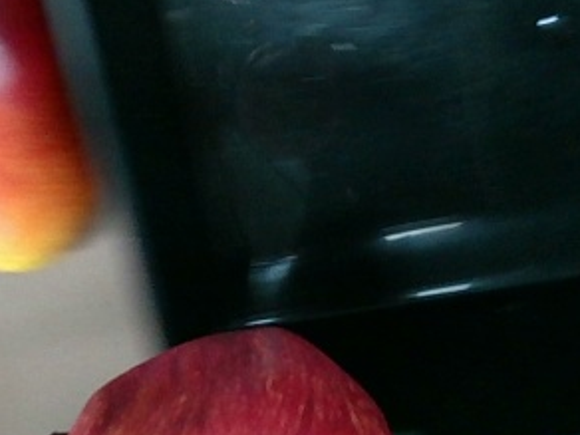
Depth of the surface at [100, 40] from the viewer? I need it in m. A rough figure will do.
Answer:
It's roughly 0.22 m from the lens.
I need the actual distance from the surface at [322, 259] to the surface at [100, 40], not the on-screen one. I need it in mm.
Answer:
Around 154 mm, point to point.
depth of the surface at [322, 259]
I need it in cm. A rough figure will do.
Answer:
The surface at [322, 259] sits about 34 cm away.
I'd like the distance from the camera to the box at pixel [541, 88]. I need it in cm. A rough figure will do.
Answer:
31 cm from the camera.
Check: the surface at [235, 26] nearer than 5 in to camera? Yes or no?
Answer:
no
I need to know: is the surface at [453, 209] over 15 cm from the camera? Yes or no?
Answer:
yes
